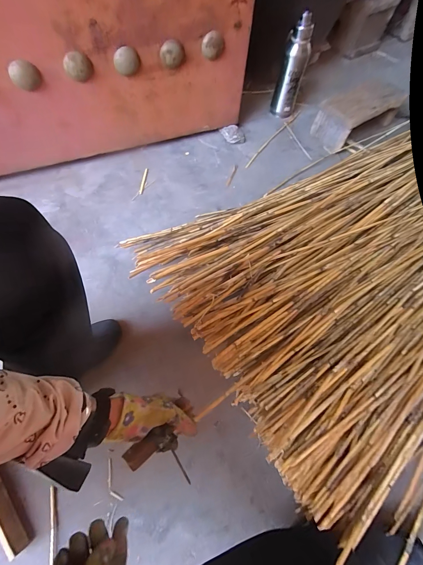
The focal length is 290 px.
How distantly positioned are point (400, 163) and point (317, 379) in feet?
2.305

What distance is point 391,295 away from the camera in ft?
2.280

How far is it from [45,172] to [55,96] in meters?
0.247

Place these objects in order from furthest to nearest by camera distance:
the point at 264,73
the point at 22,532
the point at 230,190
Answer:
1. the point at 264,73
2. the point at 230,190
3. the point at 22,532

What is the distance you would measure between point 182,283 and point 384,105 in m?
0.933

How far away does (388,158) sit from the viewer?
870mm

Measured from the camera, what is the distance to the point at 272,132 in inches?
40.52

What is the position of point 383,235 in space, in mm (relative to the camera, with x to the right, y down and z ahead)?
(424, -115, 706)

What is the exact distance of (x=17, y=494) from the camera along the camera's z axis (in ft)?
1.699

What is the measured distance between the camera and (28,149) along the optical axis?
0.791 meters

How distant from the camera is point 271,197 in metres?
0.799

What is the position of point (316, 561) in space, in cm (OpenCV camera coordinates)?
(15.4, 40.8, 41.9)

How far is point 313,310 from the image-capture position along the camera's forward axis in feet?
2.002

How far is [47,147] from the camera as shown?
0.804 metres

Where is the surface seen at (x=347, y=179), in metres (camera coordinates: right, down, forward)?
(0.391, -0.298, 0.824)

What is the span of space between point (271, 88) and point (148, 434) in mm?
1272

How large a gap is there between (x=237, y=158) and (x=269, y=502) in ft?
3.031

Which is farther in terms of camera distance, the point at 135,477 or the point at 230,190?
the point at 230,190

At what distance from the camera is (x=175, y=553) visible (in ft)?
1.661

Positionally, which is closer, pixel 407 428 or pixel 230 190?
pixel 407 428

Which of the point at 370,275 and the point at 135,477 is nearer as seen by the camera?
the point at 135,477

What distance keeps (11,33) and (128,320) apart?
671mm

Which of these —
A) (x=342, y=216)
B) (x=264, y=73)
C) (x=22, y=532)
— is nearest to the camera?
(x=22, y=532)
